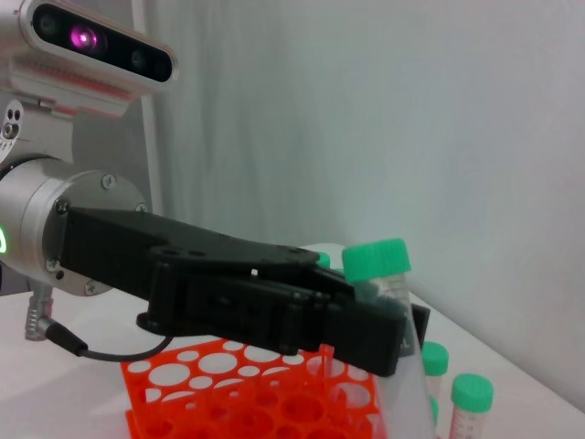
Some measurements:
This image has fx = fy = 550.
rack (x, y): x=228, y=393
